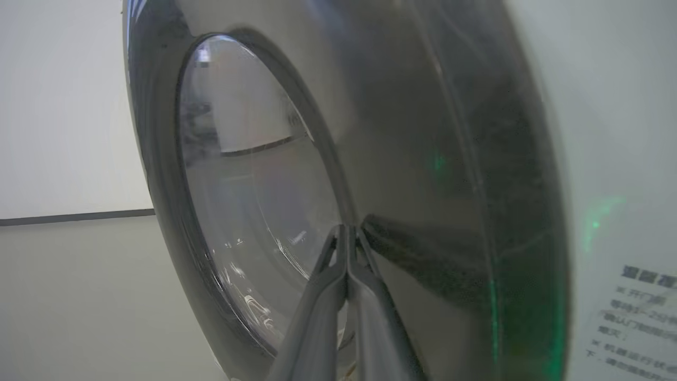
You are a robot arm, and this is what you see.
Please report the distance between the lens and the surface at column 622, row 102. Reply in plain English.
7.0 cm.

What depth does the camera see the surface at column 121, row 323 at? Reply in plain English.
Looks like 66.4 cm.

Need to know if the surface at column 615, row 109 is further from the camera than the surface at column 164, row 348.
No

